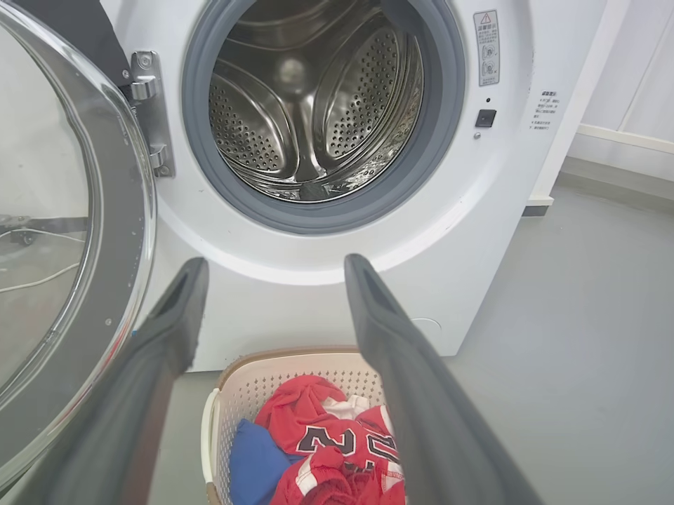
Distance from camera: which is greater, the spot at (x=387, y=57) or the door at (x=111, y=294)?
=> The spot at (x=387, y=57).
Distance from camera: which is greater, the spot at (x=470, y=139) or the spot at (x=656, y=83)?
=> The spot at (x=656, y=83).
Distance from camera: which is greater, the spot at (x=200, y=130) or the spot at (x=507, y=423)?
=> The spot at (x=507, y=423).
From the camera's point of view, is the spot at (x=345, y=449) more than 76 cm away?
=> No.
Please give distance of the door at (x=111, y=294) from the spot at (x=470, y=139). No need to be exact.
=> 46 cm.
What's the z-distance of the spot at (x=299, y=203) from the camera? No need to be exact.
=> 49 cm.
